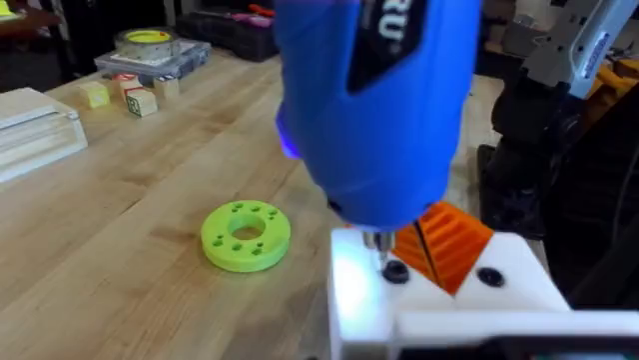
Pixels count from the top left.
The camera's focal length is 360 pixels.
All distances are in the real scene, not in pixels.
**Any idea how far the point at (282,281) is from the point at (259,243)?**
0.042 meters.

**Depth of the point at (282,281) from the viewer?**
0.341 meters.

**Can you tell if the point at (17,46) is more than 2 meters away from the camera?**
Yes.

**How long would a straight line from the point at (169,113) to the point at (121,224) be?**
0.256 meters.

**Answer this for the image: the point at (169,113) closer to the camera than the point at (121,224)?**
No.

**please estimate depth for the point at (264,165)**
0.491 meters.

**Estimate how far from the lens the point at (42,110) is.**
0.451 meters.

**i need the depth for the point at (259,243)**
0.350 meters.

